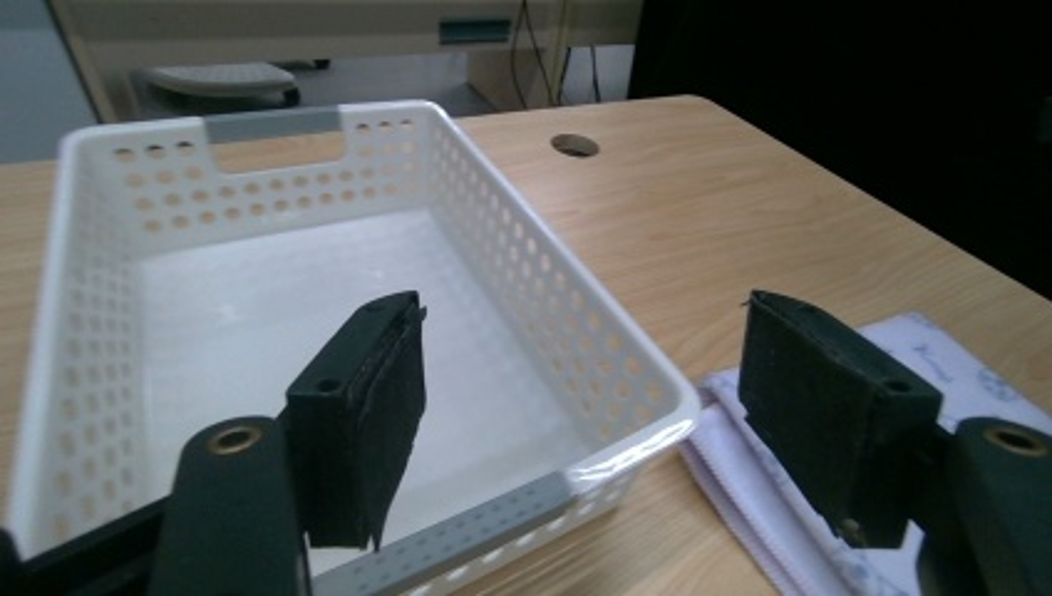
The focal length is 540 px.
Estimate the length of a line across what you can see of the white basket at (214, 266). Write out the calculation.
True span ≈ 23.8 cm
Opposite edges: (40, 310), (675, 370)
Apparent span = √((675 - 40)² + (370 - 310)²) = 638 px
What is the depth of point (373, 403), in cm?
7.4
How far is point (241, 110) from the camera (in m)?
1.678
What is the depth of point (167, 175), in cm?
31.6
